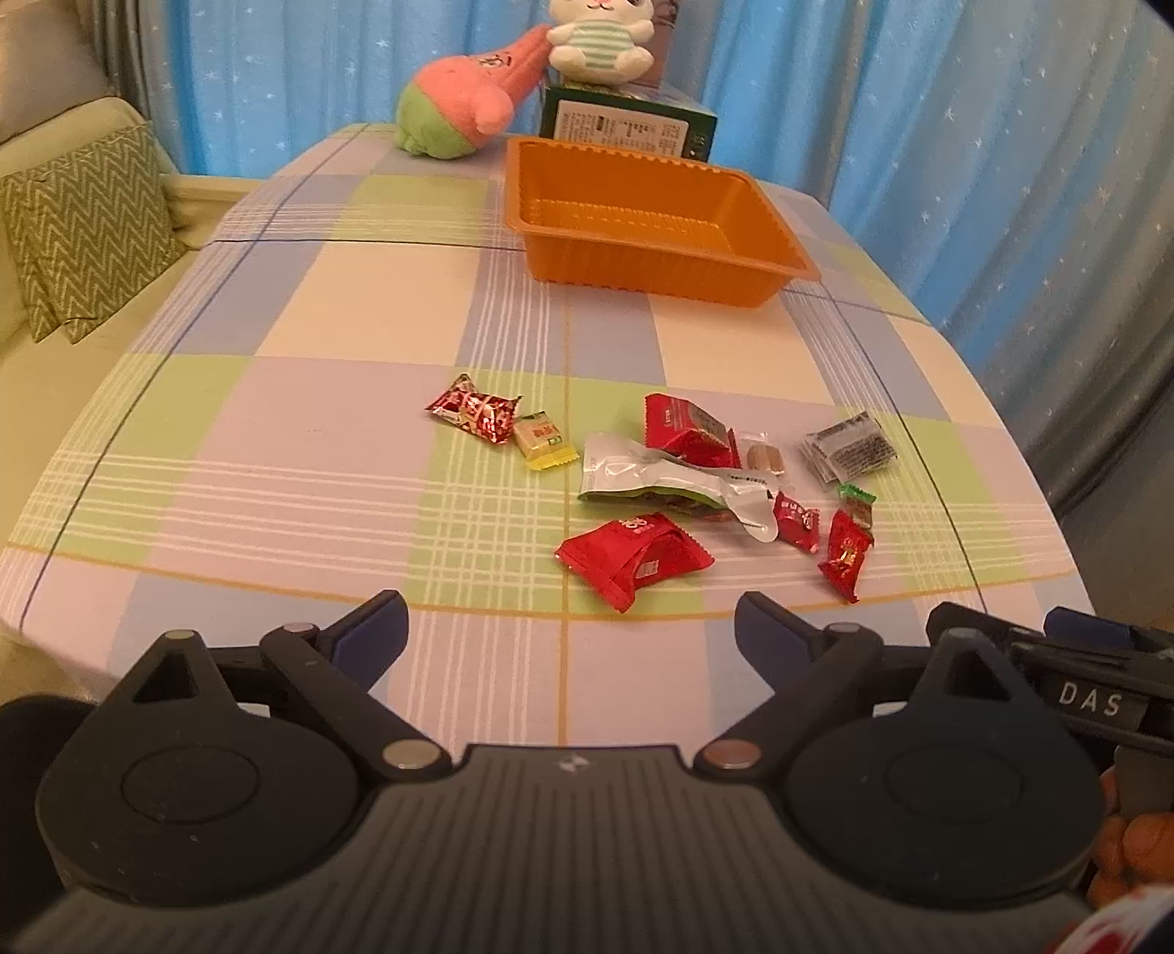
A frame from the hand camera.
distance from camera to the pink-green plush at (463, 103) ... 548mm
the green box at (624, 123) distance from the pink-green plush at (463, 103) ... 197mm
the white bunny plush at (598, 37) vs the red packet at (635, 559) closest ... The red packet
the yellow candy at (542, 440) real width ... 26mm
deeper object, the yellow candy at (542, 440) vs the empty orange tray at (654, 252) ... The empty orange tray
